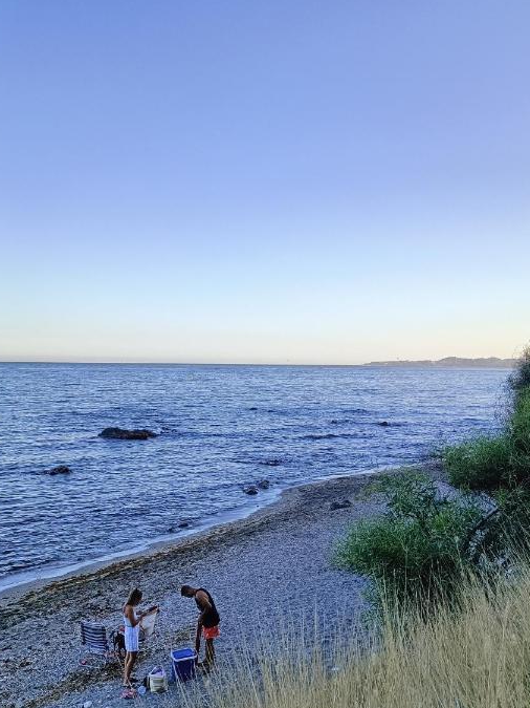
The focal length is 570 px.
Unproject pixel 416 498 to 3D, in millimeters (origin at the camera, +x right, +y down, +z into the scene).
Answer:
(2699, 2589, 10132)

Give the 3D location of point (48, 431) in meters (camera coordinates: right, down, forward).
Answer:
(-18.31, 6.62, 48.47)

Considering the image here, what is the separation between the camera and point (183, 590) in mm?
10291

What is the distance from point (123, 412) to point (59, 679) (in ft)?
185

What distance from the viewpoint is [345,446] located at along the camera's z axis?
4387 centimetres

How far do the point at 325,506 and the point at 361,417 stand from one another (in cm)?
4154

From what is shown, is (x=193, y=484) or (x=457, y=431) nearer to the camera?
(x=193, y=484)

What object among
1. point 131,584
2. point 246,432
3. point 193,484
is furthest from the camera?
point 246,432

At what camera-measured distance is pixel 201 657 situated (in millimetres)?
10848

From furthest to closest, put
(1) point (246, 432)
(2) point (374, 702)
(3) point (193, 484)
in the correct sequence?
(1) point (246, 432) > (3) point (193, 484) > (2) point (374, 702)

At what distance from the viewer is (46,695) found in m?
10.2

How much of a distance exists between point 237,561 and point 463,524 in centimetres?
955

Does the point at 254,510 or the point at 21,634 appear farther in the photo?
the point at 254,510

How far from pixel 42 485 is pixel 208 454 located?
42.2 ft

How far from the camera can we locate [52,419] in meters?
58.4

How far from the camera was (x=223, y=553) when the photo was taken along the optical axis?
60.9 feet

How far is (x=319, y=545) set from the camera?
18.7m

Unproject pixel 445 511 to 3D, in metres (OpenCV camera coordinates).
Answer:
(3.13, 2.73, 9.84)

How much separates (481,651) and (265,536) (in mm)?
16362

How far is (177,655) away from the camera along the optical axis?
992cm

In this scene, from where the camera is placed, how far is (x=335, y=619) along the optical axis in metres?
12.0

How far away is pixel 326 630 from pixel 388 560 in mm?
3111

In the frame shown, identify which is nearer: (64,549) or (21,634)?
(21,634)
